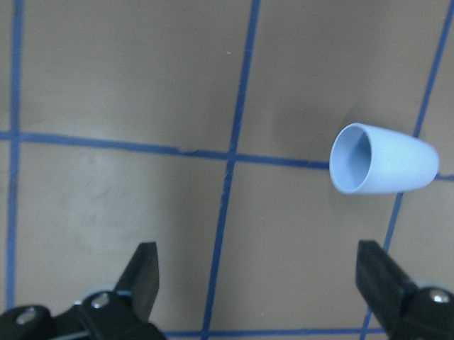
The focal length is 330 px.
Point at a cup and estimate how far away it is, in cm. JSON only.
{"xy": [374, 159], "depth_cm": 34.7}
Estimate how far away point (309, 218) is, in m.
0.437
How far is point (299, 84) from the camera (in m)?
0.393
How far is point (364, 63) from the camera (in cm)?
40.0
